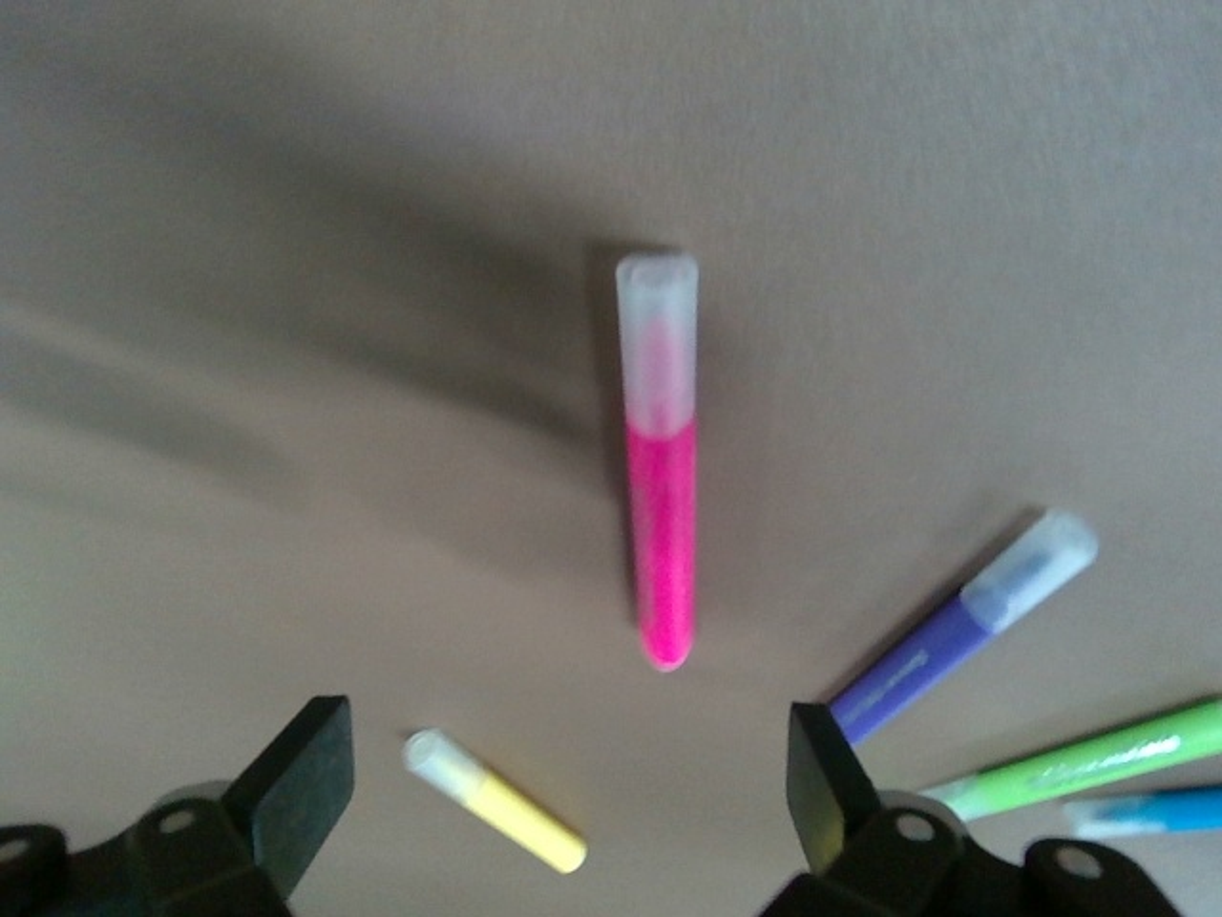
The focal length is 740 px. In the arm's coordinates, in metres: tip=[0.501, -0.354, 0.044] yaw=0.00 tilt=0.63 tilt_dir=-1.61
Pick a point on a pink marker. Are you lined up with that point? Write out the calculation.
Pink marker: pixel (655, 285)
Spot straight below the gripper: (582, 554)
Gap right in the image ≈ 0.018 m
Gap up in the image ≈ 0.087 m
Image right, in the arm's axes = (cos(yaw), sin(yaw)) = (cos(0.00), sin(0.00)) = (1.000, 0.000)
Image up, in the arm's axes = (-sin(yaw), cos(yaw)) = (0.000, 1.000)
Move = gap right × image right + gap up × image up = 0.018 × (1.000, 0.000) + 0.087 × (0.000, 1.000) = (0.018, 0.087) m
Target = tip + move = (0.501, -0.354) + (0.018, 0.087) = (0.519, -0.267) m
Distance to move = √(0.018² + 0.087²) = 0.089 m
Lined up (within 0.02 m)? 0.089 ≥ 0.02, so no
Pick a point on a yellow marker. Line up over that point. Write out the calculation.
Yellow marker: pixel (434, 755)
Spot straight below the gripper: (582, 554)
Gap right in the image ≈ -0.062 m
Gap up in the image ≈ -0.113 m
Image right, in the arm's axes = (cos(yaw), sin(yaw)) = (cos(0.00), sin(0.00)) = (1.000, 0.000)
Image up, in the arm's axes = (-sin(yaw), cos(yaw)) = (0.000, 1.000)
Move = gap right × image right + gap up × image up = -0.062 × (1.000, 0.000) + (-0.113) × (0.000, 1.000) = (-0.062, -0.113) m
Target = tip + move = (0.501, -0.354) + (-0.062, -0.113) = (0.439, -0.467) m
Distance to move = √((-0.062)² + (-0.113)²) = 0.129 m
Lined up already (within 0.02 m)? 0.129 ≥ 0.02, so no
